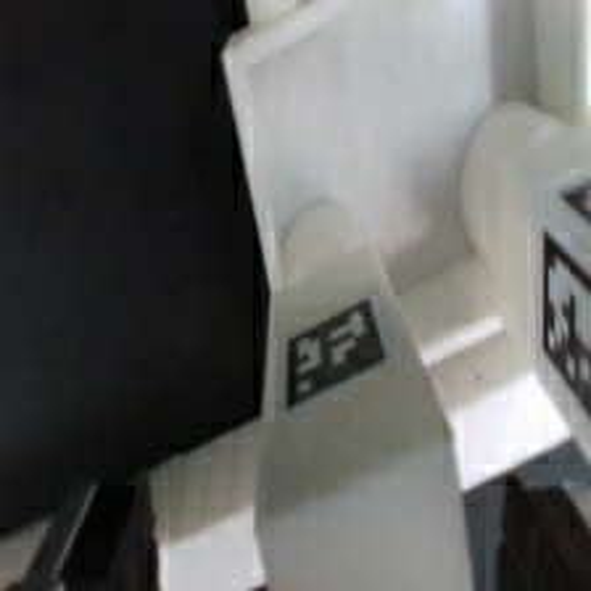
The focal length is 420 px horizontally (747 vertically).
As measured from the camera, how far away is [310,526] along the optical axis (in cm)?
6.8

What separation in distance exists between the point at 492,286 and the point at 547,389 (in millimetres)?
32

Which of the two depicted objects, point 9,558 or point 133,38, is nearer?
point 133,38

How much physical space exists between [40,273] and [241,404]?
7.8 centimetres

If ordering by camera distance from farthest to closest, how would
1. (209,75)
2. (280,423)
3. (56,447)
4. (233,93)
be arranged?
1. (56,447)
2. (209,75)
3. (233,93)
4. (280,423)

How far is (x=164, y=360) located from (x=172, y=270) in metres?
0.022

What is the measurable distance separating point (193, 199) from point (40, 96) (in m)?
0.052

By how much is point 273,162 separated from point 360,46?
0.037 metres

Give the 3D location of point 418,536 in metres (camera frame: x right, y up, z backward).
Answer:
(0.020, -0.023, -0.070)

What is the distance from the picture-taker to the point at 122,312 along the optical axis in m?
0.157

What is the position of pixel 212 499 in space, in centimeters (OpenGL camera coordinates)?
(-3.3, -4.4, -15.7)

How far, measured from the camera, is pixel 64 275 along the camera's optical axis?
15.2 centimetres

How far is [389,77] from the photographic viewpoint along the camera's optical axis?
0.146 metres

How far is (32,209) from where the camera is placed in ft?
0.477

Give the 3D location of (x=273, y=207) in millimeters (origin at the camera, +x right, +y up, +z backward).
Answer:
(-10, 17, -153)

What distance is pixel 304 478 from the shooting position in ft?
0.236

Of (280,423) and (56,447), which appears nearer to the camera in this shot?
(280,423)

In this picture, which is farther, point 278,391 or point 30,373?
point 30,373

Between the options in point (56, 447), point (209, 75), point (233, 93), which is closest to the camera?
point (233, 93)

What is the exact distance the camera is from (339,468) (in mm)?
71

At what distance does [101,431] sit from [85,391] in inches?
0.44

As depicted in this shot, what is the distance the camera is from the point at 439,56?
14.5cm

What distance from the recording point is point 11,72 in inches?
5.31
